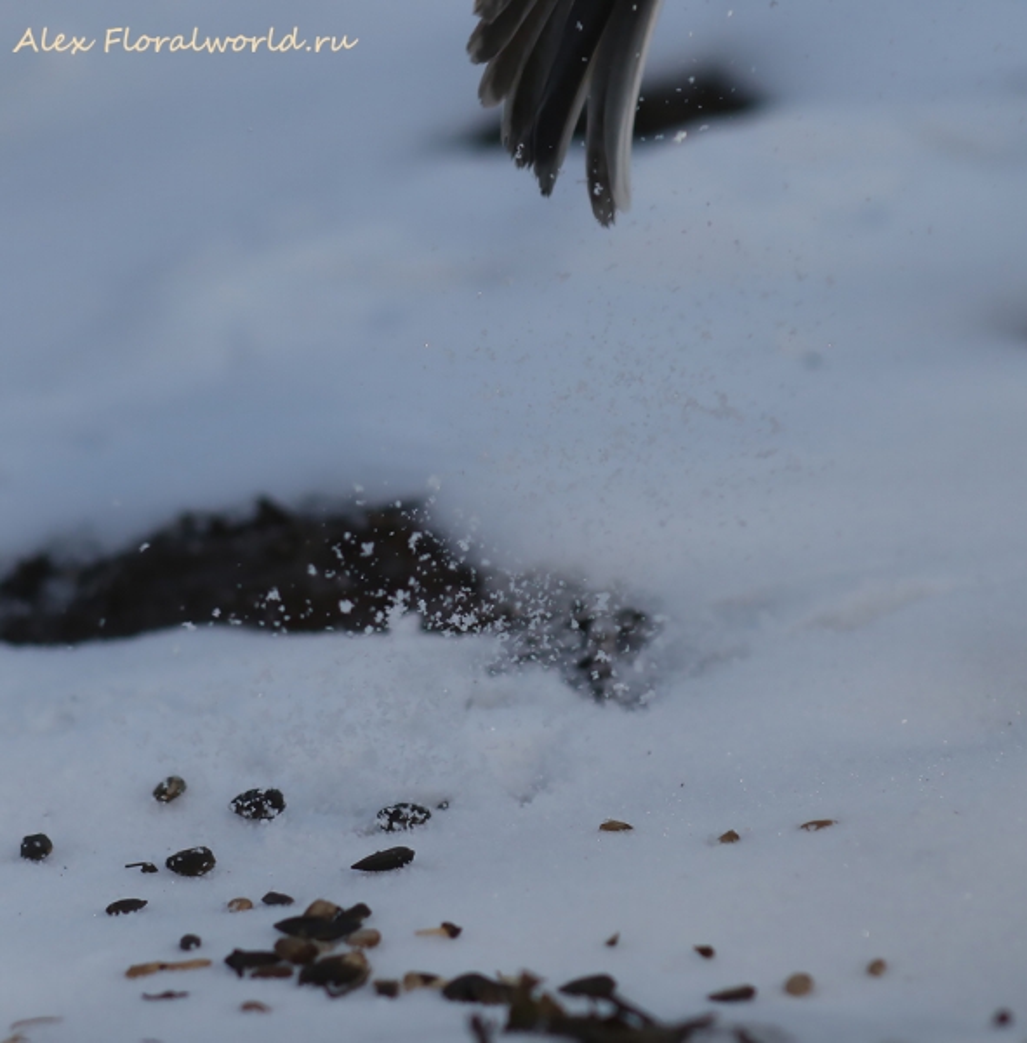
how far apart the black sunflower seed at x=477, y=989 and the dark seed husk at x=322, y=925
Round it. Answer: ~4 centimetres.
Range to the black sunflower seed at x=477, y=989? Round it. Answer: ~23 centimetres.
